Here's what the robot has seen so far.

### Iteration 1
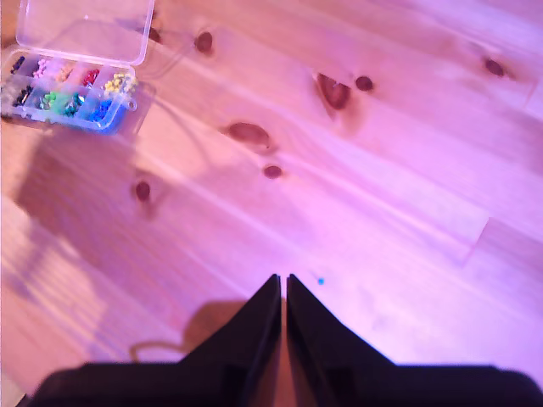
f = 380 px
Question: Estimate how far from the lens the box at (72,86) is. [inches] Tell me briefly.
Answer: 13.1 inches or so.

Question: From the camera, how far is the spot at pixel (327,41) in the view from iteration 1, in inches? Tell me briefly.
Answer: 13.4 inches from the camera.

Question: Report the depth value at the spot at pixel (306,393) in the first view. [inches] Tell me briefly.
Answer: Looks like 3.7 inches.


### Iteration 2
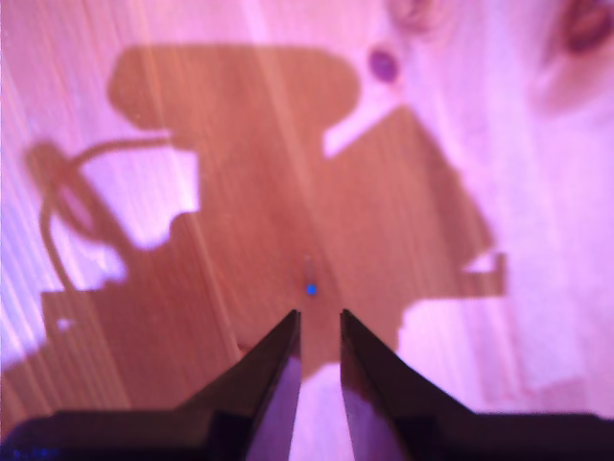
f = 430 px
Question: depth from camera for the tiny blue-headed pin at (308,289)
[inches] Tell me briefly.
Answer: I'd estimate 6.9 inches.

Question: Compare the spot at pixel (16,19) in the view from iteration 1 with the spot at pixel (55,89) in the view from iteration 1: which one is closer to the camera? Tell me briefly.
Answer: The spot at pixel (55,89) in the view from iteration 1 is closest.

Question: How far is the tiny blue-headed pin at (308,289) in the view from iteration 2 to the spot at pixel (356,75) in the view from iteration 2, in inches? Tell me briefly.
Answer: Straight line: 3.4 inches.


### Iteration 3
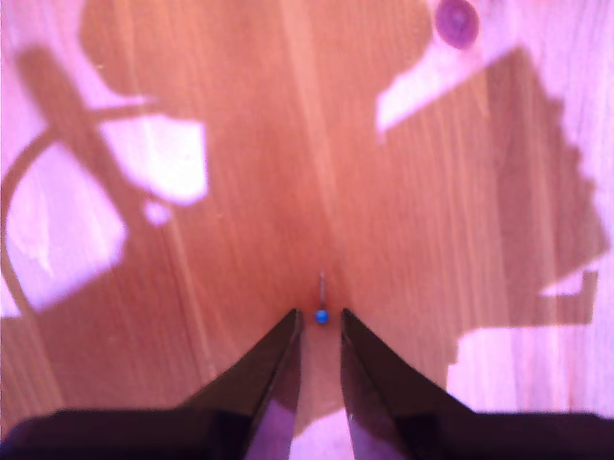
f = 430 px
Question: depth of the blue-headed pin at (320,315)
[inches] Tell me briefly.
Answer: 5.1 inches or so.


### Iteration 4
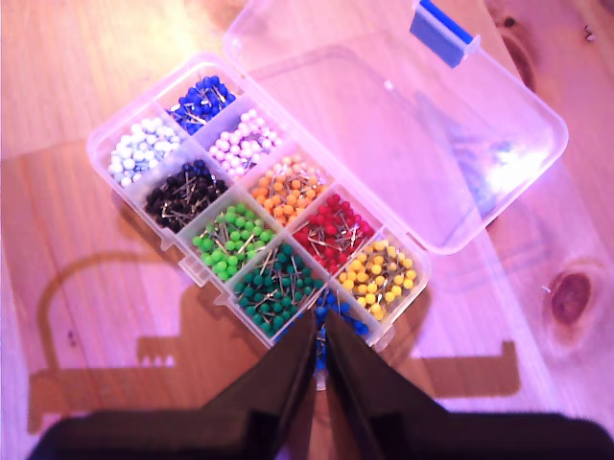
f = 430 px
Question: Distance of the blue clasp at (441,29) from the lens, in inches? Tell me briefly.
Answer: Looks like 6.4 inches.

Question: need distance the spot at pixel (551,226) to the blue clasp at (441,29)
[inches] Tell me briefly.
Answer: About 3.7 inches apart.

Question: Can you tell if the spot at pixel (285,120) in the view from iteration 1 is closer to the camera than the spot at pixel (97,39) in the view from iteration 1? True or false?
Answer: true

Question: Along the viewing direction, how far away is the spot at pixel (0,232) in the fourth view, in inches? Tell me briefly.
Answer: Around 6.6 inches.

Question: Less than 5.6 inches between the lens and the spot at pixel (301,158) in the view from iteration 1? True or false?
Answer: false

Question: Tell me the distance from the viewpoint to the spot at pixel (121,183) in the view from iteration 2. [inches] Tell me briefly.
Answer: 6.4 inches.

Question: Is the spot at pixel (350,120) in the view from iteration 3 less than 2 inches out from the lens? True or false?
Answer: false

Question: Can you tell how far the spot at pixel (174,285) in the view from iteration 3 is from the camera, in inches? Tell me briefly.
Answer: 5.0 inches or so.

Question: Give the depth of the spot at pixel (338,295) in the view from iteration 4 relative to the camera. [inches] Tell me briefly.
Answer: About 6.4 inches.

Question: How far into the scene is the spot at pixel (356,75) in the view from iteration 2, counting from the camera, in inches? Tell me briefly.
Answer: Depth: 6.6 inches.

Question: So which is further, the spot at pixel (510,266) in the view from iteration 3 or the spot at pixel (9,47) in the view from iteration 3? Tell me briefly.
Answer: The spot at pixel (510,266) in the view from iteration 3.

